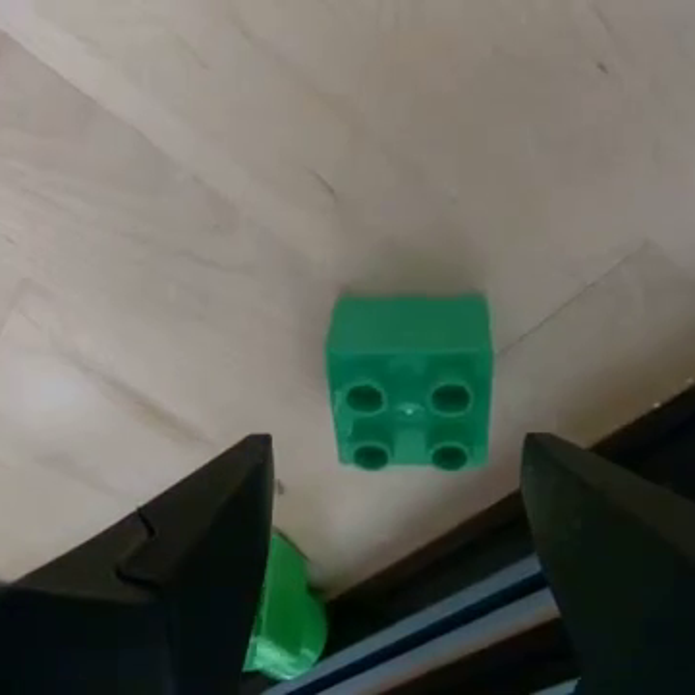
(1) to reach the green brick at x=410, y=381 the gripper should move how much each direction in its frame
Solution: It needs 3 mm right, 9 mm up and 13 mm forward.
